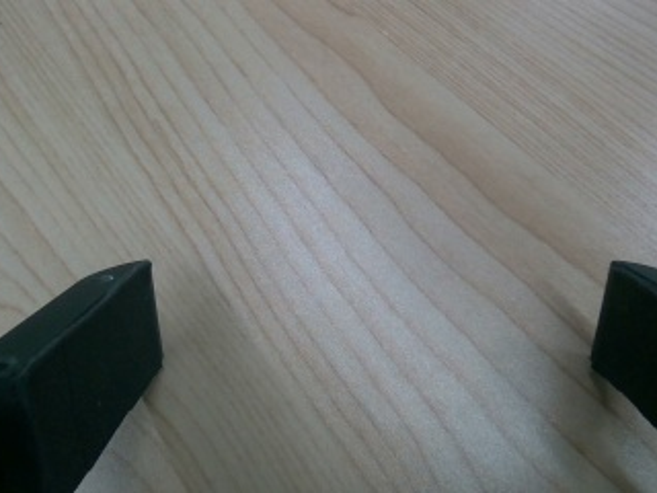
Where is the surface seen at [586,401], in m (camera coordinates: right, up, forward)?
(0.054, -0.033, 0.092)

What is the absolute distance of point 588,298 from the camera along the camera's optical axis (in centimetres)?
10.2

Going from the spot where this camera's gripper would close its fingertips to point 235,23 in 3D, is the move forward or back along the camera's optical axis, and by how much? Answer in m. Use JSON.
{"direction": "forward", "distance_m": 0.031}

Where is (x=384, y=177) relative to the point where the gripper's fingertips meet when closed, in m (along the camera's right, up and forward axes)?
(0.004, 0.024, 0.005)

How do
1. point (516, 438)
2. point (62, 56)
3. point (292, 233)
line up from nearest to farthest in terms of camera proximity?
1. point (516, 438)
2. point (292, 233)
3. point (62, 56)

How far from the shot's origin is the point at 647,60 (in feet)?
0.440

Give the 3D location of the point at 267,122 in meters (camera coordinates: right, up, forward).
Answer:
(-0.017, 0.035, 0.125)

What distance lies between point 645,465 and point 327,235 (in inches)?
3.23

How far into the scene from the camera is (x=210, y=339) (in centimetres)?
9.9

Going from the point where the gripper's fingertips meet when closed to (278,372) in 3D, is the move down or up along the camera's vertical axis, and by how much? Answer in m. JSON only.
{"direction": "down", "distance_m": 0.021}

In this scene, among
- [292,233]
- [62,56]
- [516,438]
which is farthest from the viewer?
[62,56]

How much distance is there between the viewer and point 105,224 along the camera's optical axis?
4.41 inches

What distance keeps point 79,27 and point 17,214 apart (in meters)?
0.068

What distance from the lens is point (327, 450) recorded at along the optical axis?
0.089 m

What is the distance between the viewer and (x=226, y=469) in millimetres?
88

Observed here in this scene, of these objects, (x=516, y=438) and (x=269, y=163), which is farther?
(x=269, y=163)

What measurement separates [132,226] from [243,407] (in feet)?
0.173

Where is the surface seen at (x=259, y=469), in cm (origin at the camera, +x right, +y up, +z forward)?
(-1.4, -4.4, 8.8)

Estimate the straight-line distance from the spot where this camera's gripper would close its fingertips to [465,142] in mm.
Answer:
45

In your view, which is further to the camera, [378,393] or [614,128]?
[614,128]

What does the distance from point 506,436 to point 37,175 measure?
0.130 metres

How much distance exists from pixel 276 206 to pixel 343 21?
0.071 meters

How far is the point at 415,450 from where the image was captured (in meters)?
0.089

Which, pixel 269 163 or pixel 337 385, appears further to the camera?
pixel 269 163

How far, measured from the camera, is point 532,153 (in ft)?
0.393

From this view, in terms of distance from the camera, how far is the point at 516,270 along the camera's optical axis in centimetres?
10.5

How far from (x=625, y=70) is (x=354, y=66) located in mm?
82
